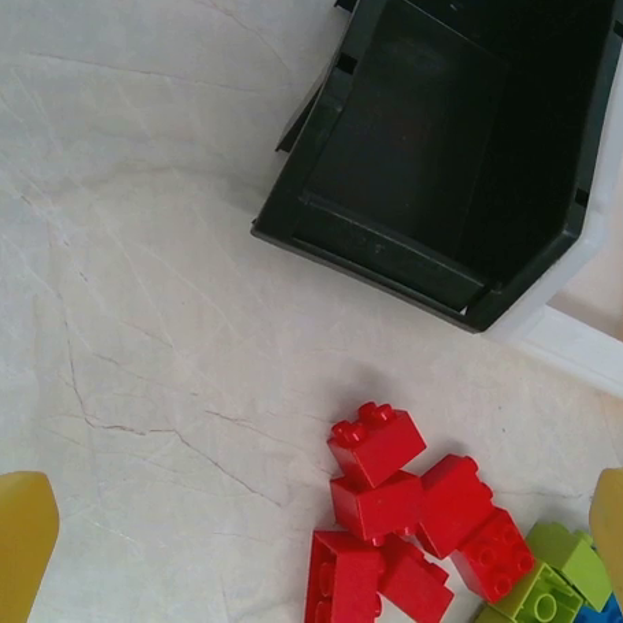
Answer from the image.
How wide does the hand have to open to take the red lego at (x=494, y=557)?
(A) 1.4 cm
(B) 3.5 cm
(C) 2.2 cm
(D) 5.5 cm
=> B
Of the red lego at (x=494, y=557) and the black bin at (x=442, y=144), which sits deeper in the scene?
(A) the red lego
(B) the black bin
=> B
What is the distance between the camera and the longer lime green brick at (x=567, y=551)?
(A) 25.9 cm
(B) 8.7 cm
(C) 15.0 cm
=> A
